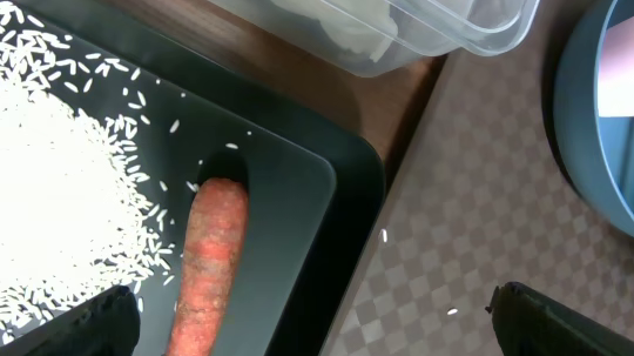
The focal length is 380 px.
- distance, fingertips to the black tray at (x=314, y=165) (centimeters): 12.4
